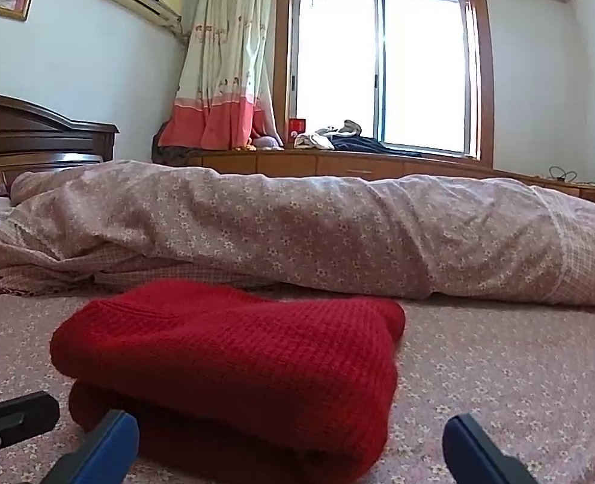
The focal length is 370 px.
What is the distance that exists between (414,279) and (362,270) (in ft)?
0.242

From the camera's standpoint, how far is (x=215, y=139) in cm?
244.8

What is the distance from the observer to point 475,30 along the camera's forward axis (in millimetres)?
2198

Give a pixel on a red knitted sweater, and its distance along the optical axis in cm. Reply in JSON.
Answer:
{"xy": [232, 368], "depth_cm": 17.8}

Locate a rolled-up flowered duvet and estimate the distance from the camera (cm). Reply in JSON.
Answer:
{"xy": [335, 229], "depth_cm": 48.4}

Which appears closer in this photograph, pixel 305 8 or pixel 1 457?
pixel 1 457

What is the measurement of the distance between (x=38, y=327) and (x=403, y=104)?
2694mm

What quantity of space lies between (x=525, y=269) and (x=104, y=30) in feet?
7.939

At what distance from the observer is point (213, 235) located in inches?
19.49

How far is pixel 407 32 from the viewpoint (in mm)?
2435

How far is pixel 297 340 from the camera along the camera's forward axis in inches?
7.95

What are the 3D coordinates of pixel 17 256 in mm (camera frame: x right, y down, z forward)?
(-495, 1, 518)

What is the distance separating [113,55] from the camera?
190.5cm

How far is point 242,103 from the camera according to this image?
2368 mm

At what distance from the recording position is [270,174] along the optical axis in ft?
7.604

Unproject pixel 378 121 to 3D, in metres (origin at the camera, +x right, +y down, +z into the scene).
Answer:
(0.593, -0.902, 2.579)

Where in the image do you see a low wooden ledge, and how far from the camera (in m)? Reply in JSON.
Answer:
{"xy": [425, 166], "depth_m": 2.108}

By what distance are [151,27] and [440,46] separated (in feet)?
6.874

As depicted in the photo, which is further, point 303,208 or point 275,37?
point 275,37
